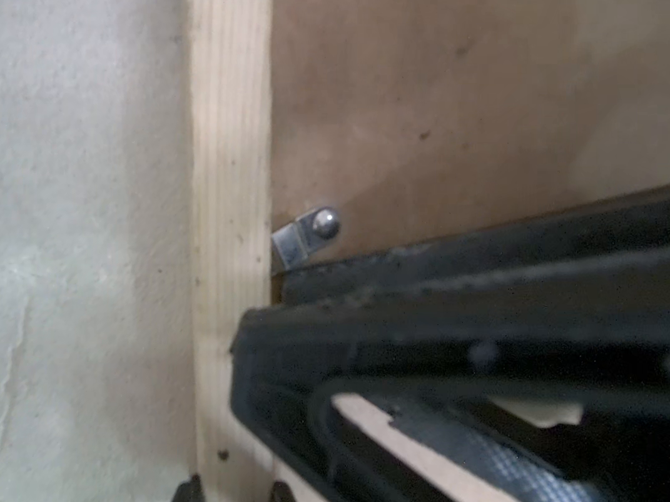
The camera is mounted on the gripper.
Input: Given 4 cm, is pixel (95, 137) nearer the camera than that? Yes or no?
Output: no
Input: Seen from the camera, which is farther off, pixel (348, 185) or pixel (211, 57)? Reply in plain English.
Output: Pixel (348, 185) lies farther out.
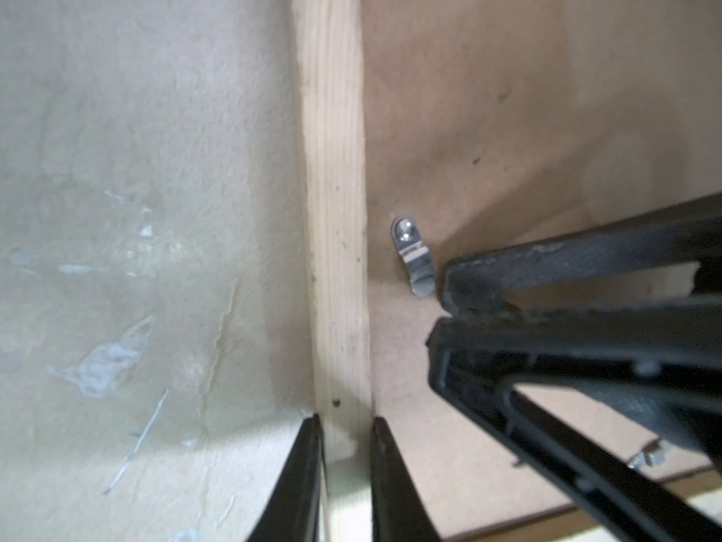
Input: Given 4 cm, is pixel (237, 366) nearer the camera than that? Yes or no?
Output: no
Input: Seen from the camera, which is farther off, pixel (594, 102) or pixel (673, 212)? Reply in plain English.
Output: Pixel (594, 102) lies farther out.
